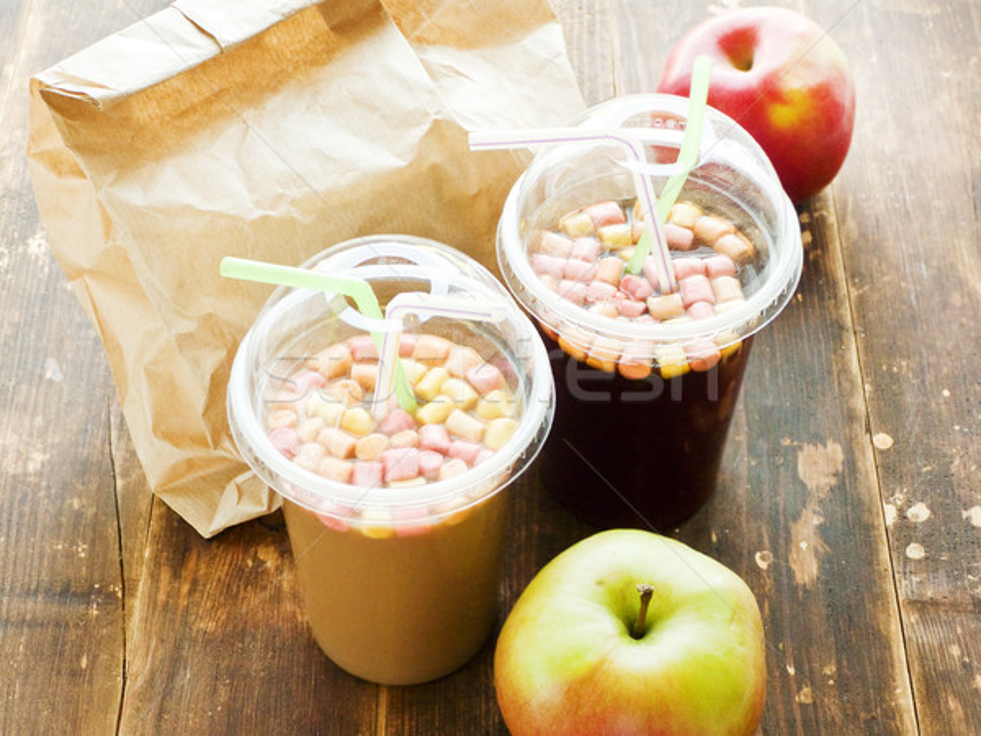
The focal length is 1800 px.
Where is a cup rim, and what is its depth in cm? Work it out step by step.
Pixel: (411, 494)
Edge pixels: (231, 419), (551, 416)
Apparent span = sqrt((551 - 231)**2 + (419 - 416)**2) = 320 px
Physical span ~ 9.5 cm
Distance from the camera = focal length * physical span / apparent span = 1800 * 9.5 / 320 = 53.4 cm
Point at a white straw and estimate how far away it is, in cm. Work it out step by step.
Pixel: (592, 138)
Edge pixels: (474, 131), (676, 283)
Apparent span = sqrt((676 - 474)**2 + (283 - 131)**2) = 253 px
Physical span ~ 7.9 cm
Distance from the camera = focal length * physical span / apparent span = 1800 * 7.9 / 253 = 56.2 cm
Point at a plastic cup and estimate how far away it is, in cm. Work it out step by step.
Pixel: (385, 534)
Edge pixels: (378, 236), (404, 684)
Apparent span = sqrt((404 - 378)**2 + (684 - 236)**2) = 449 px
Physical span ~ 14.0 cm
Distance from the camera = focal length * physical span / apparent span = 1800 * 14.0 / 449 = 56.1 cm
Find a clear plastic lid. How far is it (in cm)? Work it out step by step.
Pixel: (342, 321)
Edge pixels: (228, 393), (545, 354)
Apparent span = sqrt((545 - 228)**2 + (393 - 354)**2) = 319 px
Physical span ~ 10.1 cm
Distance from the camera = focal length * physical span / apparent span = 1800 * 10.1 / 319 = 57.0 cm
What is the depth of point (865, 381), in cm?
65.5
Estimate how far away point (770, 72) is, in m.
0.667
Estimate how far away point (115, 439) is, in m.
0.647
